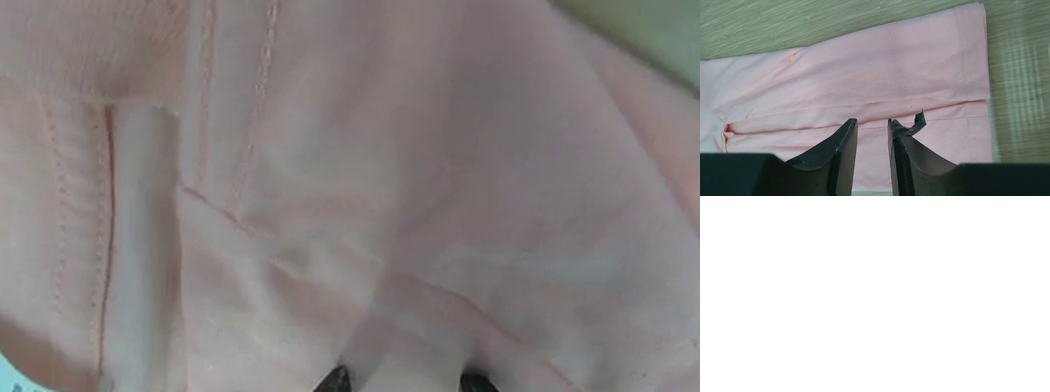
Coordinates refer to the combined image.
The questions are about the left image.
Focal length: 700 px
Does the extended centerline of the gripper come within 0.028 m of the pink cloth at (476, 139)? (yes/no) No.
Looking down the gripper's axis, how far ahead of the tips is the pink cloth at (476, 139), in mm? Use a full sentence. The forward distance from the fingertips along the tool axis to the pink cloth at (476, 139) is 15 mm.
